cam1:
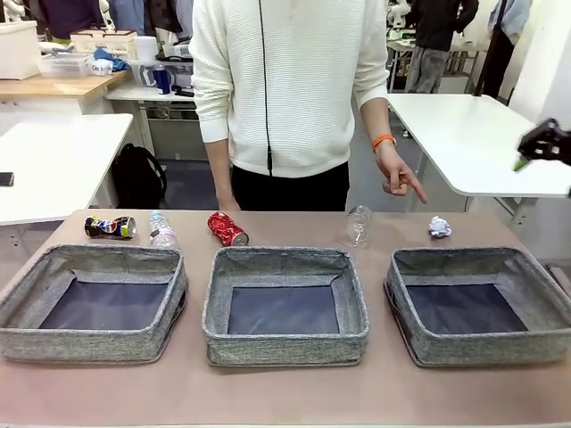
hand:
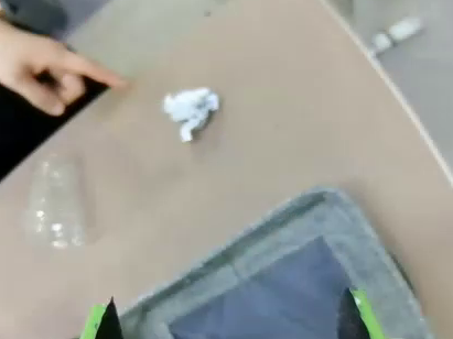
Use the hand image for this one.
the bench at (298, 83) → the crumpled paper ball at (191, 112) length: 0.125 metres.
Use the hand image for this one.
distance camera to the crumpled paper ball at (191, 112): 0.446 metres.
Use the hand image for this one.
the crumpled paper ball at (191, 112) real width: 0.058 metres.
